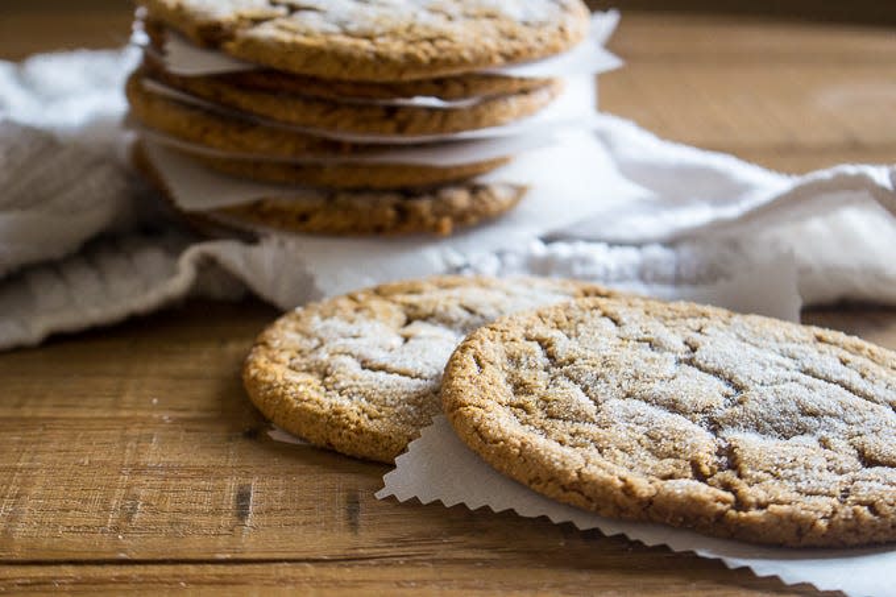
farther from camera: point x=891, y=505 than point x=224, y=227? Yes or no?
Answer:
No.
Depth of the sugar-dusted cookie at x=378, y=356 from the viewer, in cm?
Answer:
39
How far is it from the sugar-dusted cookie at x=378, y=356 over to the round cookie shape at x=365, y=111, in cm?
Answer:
7
